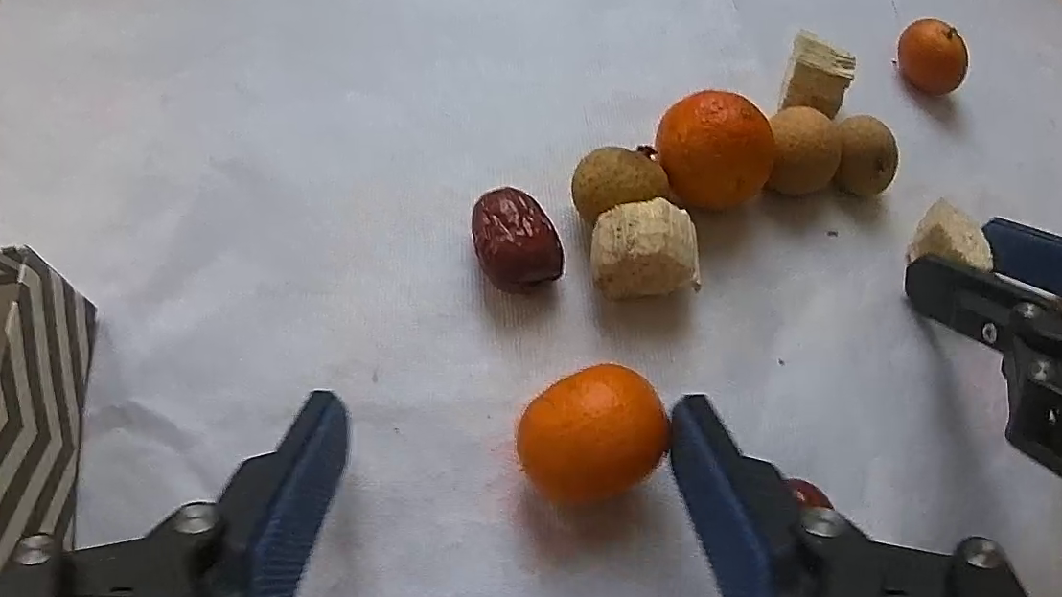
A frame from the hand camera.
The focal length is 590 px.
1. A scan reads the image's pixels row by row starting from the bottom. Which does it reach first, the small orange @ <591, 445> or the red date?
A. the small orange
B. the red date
A. the small orange
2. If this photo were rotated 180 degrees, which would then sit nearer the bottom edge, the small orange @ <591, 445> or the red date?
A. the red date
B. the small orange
A. the red date
